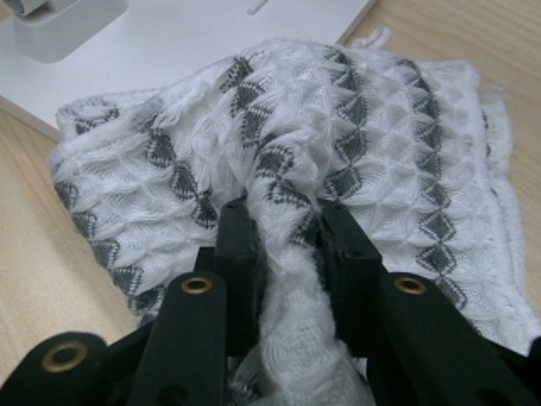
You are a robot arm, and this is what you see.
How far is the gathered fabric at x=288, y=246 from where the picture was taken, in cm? 8.2 centimeters
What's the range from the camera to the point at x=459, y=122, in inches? 5.1 inches
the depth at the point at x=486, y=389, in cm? 4.8 centimeters
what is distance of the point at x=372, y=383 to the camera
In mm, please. 74 millimeters
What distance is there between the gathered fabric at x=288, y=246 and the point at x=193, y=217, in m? 0.030 meters
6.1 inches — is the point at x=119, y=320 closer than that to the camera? yes
